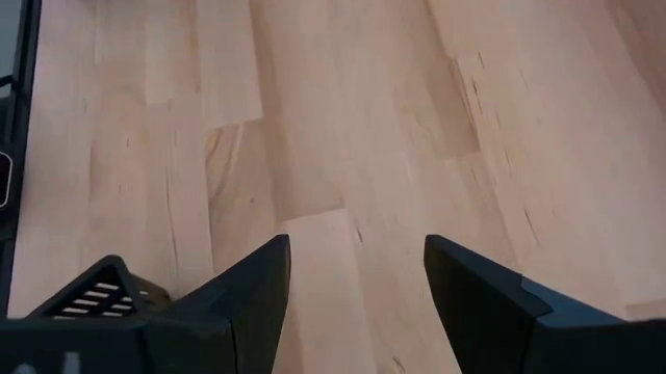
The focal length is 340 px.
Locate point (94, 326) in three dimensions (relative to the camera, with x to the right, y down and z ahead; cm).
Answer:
(-2.4, 1.4, 3.4)

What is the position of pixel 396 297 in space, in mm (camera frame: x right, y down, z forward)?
(40, 65, 201)

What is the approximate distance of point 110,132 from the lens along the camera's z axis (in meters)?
0.260

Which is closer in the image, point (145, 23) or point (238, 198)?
point (238, 198)

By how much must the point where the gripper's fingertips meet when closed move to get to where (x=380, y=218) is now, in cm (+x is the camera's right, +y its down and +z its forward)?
(2.1, 0.0, 10.6)

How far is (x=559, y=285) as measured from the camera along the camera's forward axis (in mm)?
192

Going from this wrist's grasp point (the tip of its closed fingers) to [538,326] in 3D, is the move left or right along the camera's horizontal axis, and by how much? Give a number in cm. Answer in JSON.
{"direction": "right", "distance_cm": 2.5}

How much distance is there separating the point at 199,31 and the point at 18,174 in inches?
7.00

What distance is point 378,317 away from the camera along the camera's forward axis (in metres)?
0.199

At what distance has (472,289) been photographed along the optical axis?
7.8 centimetres

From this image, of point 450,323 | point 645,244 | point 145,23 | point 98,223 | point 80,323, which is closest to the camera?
point 80,323

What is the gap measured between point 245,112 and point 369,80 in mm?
94

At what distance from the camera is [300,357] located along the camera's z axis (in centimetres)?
19.9

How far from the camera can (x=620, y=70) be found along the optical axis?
0.728 feet

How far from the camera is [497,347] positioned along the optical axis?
69 mm

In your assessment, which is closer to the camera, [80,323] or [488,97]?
[80,323]

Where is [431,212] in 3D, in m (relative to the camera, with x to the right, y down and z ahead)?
(0.064, 0.014, 0.212)

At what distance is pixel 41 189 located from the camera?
0.832ft

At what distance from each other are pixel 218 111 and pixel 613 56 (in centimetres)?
27.8

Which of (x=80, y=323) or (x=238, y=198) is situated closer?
(x=80, y=323)

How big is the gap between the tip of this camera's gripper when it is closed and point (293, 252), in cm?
11.4

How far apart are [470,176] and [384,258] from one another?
0.077m

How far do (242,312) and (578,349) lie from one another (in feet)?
0.178

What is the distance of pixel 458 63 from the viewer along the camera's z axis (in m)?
0.237

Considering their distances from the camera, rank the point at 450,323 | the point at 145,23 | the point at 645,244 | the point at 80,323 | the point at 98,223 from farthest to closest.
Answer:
the point at 145,23
the point at 98,223
the point at 645,244
the point at 450,323
the point at 80,323

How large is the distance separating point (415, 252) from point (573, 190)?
105mm

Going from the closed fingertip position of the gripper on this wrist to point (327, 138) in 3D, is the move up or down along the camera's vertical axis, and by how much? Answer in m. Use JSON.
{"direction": "up", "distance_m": 0.054}
